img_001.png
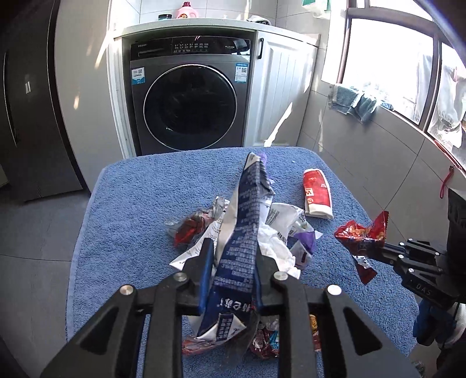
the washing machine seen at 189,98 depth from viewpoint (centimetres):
76
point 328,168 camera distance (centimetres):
43
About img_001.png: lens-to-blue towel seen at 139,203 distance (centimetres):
30
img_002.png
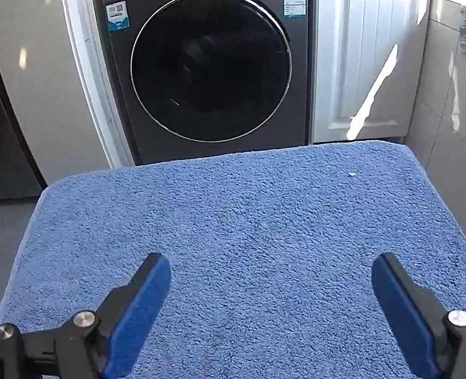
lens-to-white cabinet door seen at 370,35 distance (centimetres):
80
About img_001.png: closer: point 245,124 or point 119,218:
point 119,218
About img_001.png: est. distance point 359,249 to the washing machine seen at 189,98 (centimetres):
88
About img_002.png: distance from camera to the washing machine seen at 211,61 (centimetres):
82
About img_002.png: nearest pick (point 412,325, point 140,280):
point 412,325
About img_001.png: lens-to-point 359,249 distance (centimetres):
17
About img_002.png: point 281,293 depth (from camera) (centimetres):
28
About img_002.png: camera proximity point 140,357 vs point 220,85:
point 140,357
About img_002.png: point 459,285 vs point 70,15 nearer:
point 459,285
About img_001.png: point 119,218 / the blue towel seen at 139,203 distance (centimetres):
5
